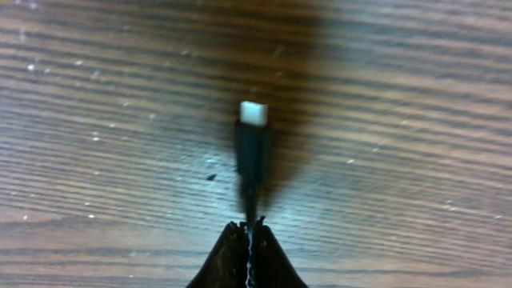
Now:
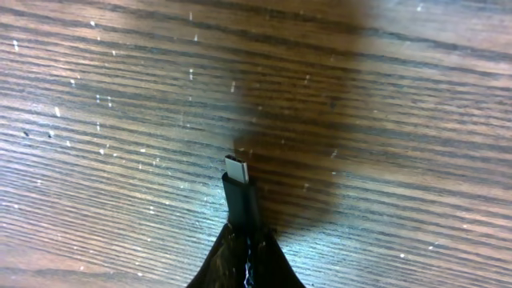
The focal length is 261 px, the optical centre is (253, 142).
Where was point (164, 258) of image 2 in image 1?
[115, 194]
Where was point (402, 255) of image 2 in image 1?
[349, 162]
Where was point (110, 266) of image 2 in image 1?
[57, 210]
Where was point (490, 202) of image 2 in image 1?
[423, 95]
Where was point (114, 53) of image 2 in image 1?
out of view
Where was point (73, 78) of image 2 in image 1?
out of view
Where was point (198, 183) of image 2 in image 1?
[143, 99]
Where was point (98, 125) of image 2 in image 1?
[23, 34]
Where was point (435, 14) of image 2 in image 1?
out of view
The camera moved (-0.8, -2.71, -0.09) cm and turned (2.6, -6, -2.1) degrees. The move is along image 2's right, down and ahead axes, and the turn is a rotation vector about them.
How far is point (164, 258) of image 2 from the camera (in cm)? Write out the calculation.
In image 1: (115, 194)
Lens distortion: small
Corrected for the turn = (115, 194) rotated by (-2.6, 6, 2.1) degrees = (145, 199)
Disparity in y = 199 - 258 = -59 px
Pixels from centre = 199 - 142 = 57 px
Depth = (focal length * move down - pixels from centre * move ahead) / disparity = (261 * (-2.71) - 57 * (-0.09)) / (-59) = (-707.31 - (-5.13)) / (-59) = -702.18 / (-59) = 11.9 cm
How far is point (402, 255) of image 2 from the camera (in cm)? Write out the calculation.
In image 1: (349, 162)
Lens distortion: small
Corrected for the turn = (349, 162) rotated by (-2.6, 6, 2.1) degrees = (381, 179)
Disparity in y = 179 - 255 = -76 px
Pixels from centre = 179 - 142 = 37 px
Depth = (focal length * move down - pixels from centre * move ahead) / disparity = (261 * (-2.71) - 37 * (-0.09)) / (-76) = (-707.31 - (-3.33)) / (-76) = -703.98 / (-76) = 9.3 cm
